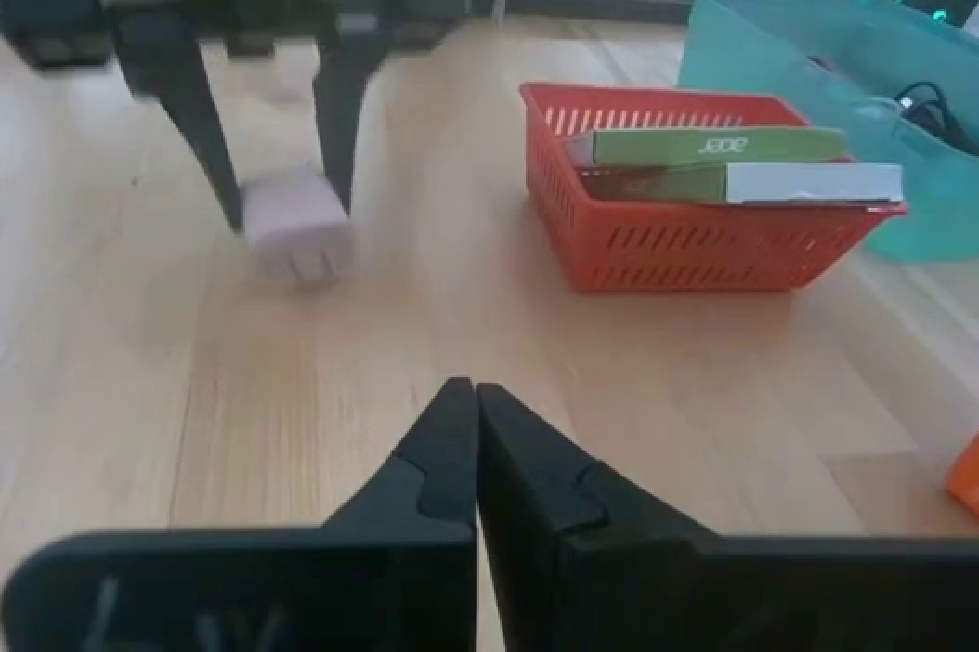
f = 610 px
Is the small white plastic charger block @ (294, 225) too wide to fit between the fingers when they open to 3cm?
A. Yes B. No
Answer:
A. Yes
Horizontally in the image, is the teal plastic bin @ (877, 112) on the left or the right of the red slotted plastic basket @ (695, 238)?
A. right B. left
Answer:
A. right
The red slotted plastic basket @ (695, 238) is the destination. Which way should the small white plastic charger block @ (294, 225) be pushed: left or right?
A. left B. right
Answer:
B. right
Compared to the teal plastic bin @ (877, 112), which way vertically is the small white plastic charger block @ (294, 225) in the image, down or up?
A. down B. up
Answer:
A. down
Which way in the image, up or down, should the robot move the red slotted plastic basket @ (695, 238) to put it at the teal plastic bin @ (877, 112)?
A. down B. up
Answer:
B. up
